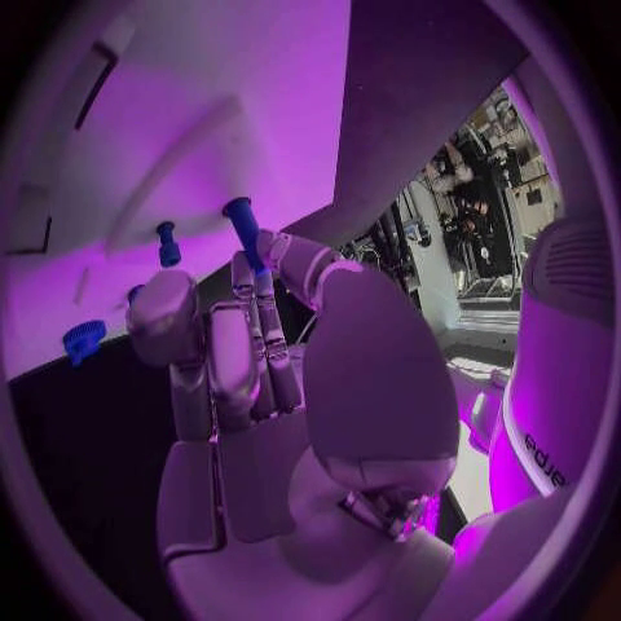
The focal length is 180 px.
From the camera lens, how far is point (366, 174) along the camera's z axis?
16.9cm

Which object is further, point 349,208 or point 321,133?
point 349,208

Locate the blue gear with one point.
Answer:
(84, 340)

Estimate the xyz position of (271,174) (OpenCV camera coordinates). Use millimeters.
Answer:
(-24, -75, 105)

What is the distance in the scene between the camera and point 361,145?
4.57 inches

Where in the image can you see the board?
(194,104)

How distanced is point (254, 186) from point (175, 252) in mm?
63

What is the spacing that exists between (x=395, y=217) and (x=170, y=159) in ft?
2.159

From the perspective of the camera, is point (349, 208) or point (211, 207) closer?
point (211, 207)

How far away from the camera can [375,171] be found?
0.170 m

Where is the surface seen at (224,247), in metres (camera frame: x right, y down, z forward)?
(-0.086, -0.053, 0.168)

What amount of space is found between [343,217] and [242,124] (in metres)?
0.265

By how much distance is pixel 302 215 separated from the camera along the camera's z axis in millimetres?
202

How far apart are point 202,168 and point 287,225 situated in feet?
0.503

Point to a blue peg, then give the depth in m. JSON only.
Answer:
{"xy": [242, 227], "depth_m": 0.107}

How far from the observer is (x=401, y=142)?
0.125 meters

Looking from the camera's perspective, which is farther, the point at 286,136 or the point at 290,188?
the point at 290,188

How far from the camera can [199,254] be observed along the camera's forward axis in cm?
14.5

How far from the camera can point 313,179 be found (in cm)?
13.7

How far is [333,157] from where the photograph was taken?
0.117 meters
